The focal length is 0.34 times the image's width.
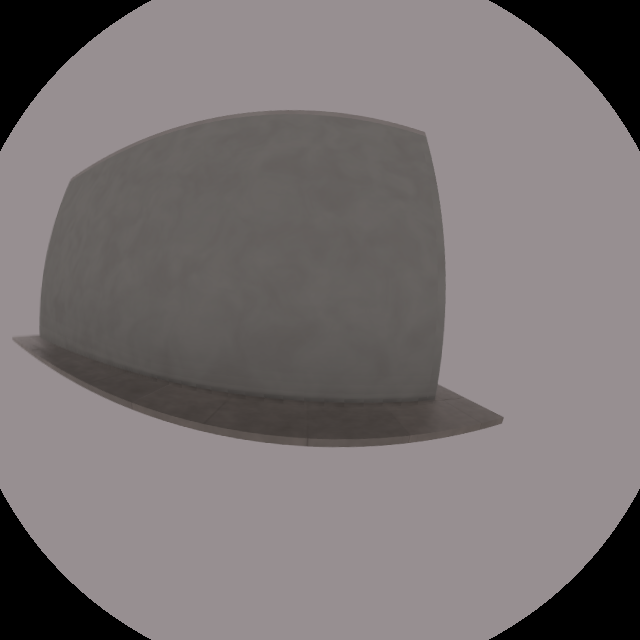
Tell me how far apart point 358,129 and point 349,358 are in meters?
2.088

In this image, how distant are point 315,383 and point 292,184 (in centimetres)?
151.7

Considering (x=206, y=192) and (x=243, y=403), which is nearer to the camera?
(x=243, y=403)

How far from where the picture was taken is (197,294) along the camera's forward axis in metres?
1.443

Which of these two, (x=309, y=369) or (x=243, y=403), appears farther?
(x=309, y=369)

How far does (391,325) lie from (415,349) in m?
0.273

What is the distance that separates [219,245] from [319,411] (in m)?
1.374

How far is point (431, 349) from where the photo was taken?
5.013ft

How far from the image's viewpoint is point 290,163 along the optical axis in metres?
1.468

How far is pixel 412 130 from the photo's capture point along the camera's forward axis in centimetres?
152.1

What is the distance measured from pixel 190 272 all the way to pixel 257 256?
21.78 inches

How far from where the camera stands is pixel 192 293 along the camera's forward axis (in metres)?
1.441

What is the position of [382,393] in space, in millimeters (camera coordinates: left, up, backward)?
(-464, -545, -1511)

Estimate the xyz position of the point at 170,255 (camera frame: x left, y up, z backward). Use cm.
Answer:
(121.3, 52.3, -142.7)

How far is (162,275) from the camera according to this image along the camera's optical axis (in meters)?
1.425

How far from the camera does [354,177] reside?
149.4 cm

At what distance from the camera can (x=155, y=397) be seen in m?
1.088

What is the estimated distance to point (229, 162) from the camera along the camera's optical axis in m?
1.443

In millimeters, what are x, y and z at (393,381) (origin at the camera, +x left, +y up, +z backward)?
(-546, -457, -1514)

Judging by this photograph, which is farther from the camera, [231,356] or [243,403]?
[231,356]

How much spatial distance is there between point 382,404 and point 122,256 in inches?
103.33
